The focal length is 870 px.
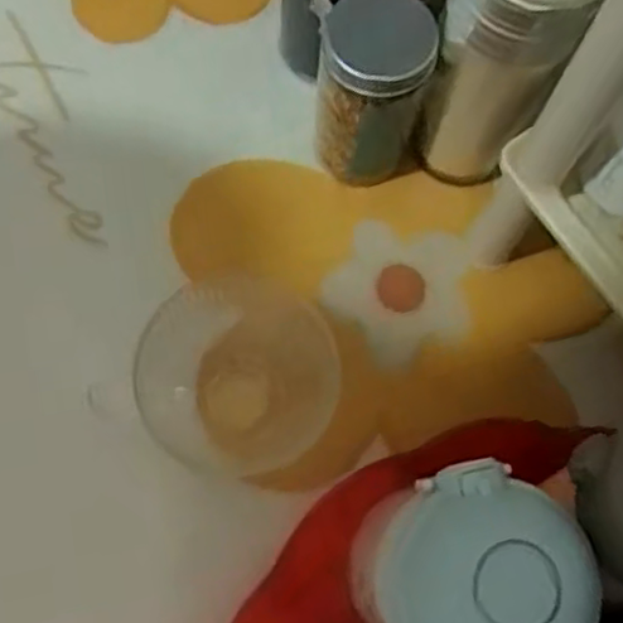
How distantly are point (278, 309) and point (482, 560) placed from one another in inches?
8.93

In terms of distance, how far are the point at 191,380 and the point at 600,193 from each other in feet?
0.78

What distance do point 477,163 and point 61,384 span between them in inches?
11.80

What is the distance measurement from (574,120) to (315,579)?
0.837 feet

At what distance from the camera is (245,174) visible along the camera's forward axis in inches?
21.44

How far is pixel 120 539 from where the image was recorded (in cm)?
60.0

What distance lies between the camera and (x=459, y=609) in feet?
0.97

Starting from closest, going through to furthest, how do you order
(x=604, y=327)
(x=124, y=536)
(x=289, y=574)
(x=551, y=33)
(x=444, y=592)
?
(x=444, y=592)
(x=551, y=33)
(x=289, y=574)
(x=604, y=327)
(x=124, y=536)

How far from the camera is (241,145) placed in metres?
0.55

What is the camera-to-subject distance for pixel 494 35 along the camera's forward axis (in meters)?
0.40

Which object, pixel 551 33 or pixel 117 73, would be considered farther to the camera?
pixel 117 73

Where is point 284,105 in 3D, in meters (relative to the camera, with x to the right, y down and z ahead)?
(-0.017, -0.132, 0.551)

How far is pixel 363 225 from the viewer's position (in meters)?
0.53

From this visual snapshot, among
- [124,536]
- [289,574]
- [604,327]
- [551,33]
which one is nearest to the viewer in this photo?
[551,33]

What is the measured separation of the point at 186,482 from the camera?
604mm

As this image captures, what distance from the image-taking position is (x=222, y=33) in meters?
0.57

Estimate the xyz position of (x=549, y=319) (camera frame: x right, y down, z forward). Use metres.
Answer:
(0.141, 0.005, 0.519)

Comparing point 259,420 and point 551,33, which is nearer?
point 551,33

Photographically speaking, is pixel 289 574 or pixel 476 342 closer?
pixel 289 574

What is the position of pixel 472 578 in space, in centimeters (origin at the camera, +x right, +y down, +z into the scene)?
(5.4, 8.9, 29.5)

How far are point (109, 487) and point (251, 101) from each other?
10.82 inches

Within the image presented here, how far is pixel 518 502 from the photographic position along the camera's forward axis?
1.000ft
